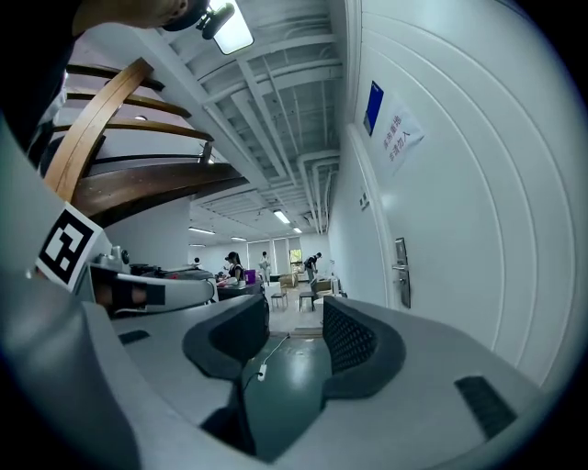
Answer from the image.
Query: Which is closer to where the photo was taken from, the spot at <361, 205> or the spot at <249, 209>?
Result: The spot at <361, 205>.
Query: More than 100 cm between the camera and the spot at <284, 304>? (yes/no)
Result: Yes.
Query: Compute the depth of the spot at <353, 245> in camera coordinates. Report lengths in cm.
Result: 158 cm.
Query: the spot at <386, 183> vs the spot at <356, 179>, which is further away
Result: The spot at <356, 179>.
